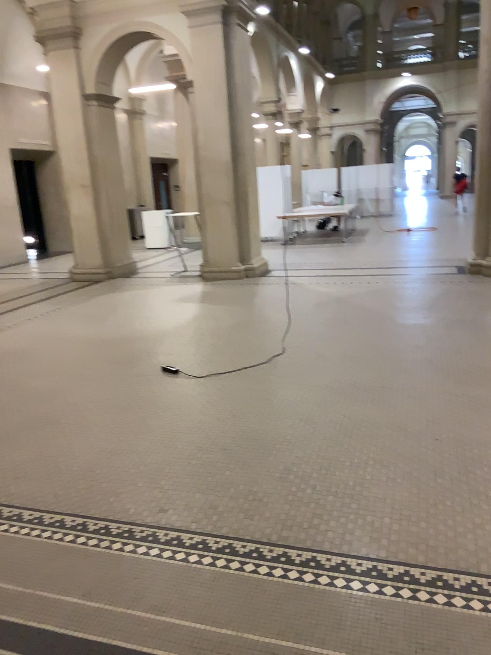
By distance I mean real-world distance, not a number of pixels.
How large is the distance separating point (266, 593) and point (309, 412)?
1702 millimetres

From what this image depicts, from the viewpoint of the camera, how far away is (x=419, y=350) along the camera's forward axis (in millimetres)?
4719

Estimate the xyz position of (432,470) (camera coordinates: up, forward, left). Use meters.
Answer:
(-0.80, 2.87, -0.99)

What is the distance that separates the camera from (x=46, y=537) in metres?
2.54

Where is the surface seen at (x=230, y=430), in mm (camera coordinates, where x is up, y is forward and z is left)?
(-709, 3518, 92)

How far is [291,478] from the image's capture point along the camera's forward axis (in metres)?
2.89

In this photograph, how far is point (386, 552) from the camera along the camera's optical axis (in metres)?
2.27

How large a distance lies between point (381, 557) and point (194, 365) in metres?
2.78

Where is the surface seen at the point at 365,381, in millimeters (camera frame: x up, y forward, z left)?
(-467, 4164, -930)

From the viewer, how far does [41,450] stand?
11.1 ft

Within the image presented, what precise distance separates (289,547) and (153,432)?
1458mm

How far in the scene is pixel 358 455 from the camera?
3.08m

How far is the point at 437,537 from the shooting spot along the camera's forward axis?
234 cm

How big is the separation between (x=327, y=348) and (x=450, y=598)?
305 cm

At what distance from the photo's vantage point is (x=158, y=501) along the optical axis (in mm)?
2754

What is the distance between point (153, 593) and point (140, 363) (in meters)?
2.92

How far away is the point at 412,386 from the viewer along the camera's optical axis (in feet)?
13.2

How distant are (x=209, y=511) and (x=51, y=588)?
77 cm
